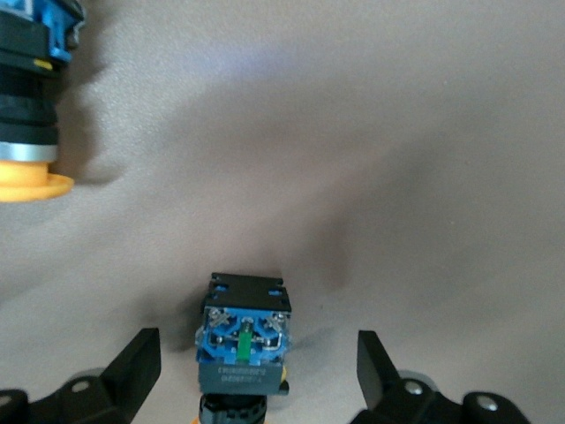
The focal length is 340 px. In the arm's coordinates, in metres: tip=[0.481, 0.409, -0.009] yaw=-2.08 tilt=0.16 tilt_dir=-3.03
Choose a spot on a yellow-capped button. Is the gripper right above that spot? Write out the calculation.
Yellow-capped button: at (243, 341)
Where the gripper would land: (262, 337)
Gap right in the picture ≈ -0.008 m
Gap up in the picture ≈ 0.019 m
Picture right, in the arm's axes = (cos(yaw), sin(yaw)) = (cos(-2.08), sin(-2.08)) = (-0.487, -0.873)
Picture up, in the arm's axes = (-sin(yaw), cos(yaw)) = (0.873, -0.487)
Move = gap right · picture right + gap up · picture up = -0.008 · (-0.487, -0.873) + 0.019 · (0.873, -0.487) = (0.020, -0.002) m
Target = tip + move = (0.481, 0.409) + (0.020, -0.002) = (0.501, 0.407) m
Distance to move = √(0.020² + (-0.002)²) = 0.02010 m
Lined up (within 0.02 m)? 0.02010 ≥ 0.02, so no
